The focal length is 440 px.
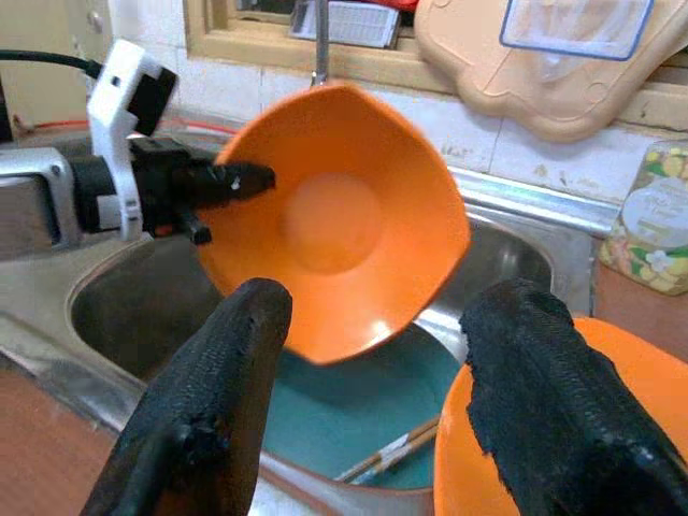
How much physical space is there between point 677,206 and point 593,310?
0.375ft

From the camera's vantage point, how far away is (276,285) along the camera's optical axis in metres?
0.101

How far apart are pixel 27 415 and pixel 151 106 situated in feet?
0.617

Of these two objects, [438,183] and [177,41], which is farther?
[177,41]

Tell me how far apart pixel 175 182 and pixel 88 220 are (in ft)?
0.193

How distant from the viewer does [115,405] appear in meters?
0.237

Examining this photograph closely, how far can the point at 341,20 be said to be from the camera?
0.628 metres

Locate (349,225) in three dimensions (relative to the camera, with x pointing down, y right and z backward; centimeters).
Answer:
(-2.6, 0.6, -38.6)

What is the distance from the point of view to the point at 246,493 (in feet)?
0.232

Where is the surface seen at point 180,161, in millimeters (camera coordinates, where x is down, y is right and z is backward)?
(-64, -112, -297)

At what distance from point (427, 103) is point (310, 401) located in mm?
402

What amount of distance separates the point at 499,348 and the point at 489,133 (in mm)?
513

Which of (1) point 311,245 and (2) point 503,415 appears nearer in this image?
(2) point 503,415

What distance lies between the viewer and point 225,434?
60mm

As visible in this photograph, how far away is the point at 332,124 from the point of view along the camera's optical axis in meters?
0.332

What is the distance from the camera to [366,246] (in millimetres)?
390

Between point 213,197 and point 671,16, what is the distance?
18.19 inches

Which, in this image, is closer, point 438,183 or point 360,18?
point 438,183

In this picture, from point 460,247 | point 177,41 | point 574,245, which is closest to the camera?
point 460,247

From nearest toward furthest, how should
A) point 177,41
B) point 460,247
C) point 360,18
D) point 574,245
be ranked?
point 460,247, point 574,245, point 360,18, point 177,41

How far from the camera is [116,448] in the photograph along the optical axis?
2.40 inches

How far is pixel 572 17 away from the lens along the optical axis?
16.72 inches

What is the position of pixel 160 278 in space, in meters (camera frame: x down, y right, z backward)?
(0.025, -0.183, -0.433)
